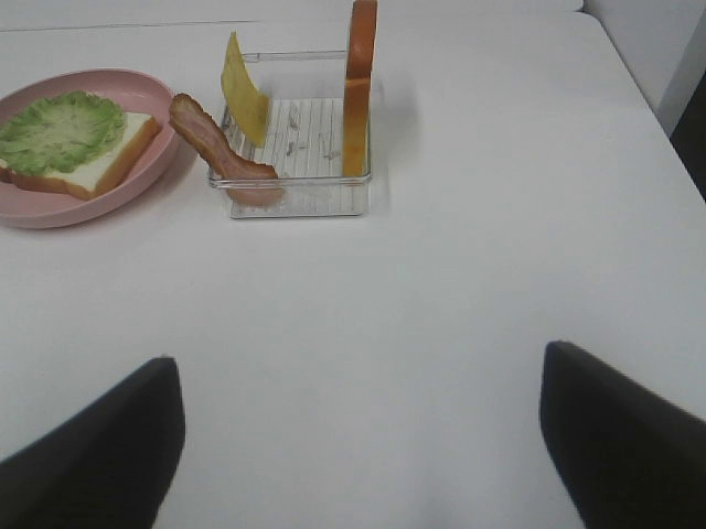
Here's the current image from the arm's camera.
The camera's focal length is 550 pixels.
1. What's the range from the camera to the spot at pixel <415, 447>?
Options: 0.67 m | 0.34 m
0.34 m
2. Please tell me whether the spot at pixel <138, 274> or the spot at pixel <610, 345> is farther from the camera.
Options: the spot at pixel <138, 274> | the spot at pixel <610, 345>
the spot at pixel <138, 274>
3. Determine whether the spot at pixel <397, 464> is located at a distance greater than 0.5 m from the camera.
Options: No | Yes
No
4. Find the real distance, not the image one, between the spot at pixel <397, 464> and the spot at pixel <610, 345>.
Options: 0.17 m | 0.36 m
0.17 m
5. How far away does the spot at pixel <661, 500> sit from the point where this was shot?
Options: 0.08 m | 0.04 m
0.08 m
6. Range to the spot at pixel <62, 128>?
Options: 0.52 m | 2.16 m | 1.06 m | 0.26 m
0.52 m
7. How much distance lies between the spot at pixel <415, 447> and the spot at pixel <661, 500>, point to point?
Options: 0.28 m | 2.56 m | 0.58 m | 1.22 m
0.28 m
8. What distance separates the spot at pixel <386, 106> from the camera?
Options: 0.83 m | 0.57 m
0.57 m
